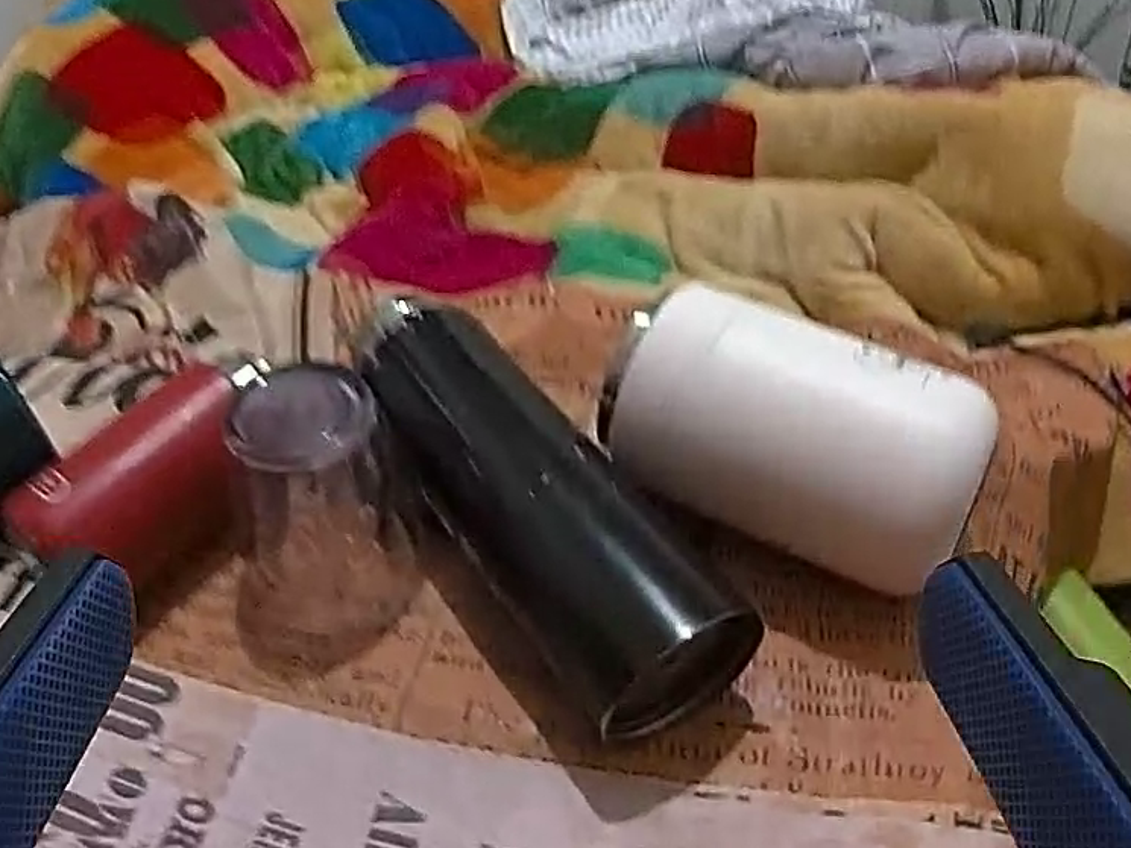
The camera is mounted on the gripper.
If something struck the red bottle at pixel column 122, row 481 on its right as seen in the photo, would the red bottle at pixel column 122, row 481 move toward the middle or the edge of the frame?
the edge
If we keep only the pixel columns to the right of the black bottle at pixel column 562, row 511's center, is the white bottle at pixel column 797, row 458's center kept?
yes
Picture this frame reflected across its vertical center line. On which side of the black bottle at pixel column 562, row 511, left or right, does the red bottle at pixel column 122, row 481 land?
right
